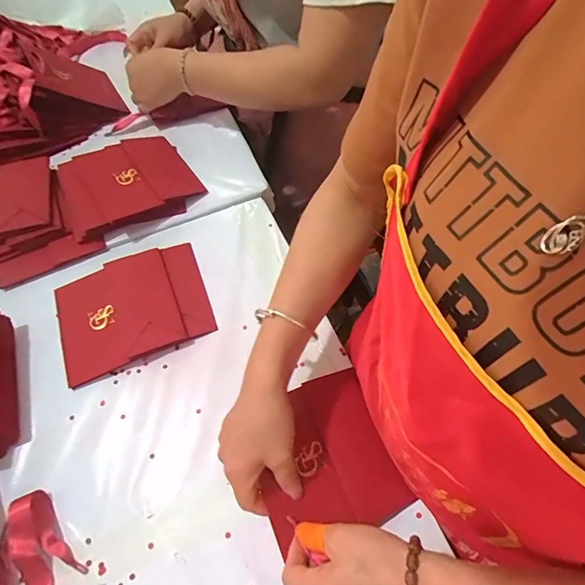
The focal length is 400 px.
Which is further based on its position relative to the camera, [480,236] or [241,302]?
[241,302]

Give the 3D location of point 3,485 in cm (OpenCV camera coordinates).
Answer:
(-28.7, 19.2, 39.5)

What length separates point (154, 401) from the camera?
433 millimetres

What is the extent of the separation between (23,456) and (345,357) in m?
0.352

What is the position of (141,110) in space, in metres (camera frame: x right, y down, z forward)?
(-0.243, -0.293, 0.641)

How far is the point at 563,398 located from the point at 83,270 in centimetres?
55.3

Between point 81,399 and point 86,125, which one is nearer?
point 81,399

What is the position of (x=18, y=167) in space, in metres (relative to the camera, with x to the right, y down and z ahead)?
(-0.409, -0.187, 0.594)

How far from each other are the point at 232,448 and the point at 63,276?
0.359 m

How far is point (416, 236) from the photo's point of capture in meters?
0.184

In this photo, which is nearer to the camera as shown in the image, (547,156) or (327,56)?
(547,156)

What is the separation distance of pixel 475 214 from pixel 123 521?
16.05 inches

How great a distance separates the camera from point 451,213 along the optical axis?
16.9cm

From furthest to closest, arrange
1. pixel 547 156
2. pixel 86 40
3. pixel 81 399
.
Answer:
pixel 86 40 → pixel 81 399 → pixel 547 156

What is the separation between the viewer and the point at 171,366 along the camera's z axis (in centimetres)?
45.1

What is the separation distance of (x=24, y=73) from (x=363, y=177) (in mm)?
591

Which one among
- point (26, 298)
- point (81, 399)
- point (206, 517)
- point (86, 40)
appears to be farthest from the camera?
point (86, 40)

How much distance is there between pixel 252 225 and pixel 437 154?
39.4 centimetres

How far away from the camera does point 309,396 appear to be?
40.0 cm

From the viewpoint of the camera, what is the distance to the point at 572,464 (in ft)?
0.475

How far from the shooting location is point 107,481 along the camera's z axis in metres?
0.396

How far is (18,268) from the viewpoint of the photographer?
53.6 cm

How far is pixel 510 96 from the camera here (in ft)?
0.499
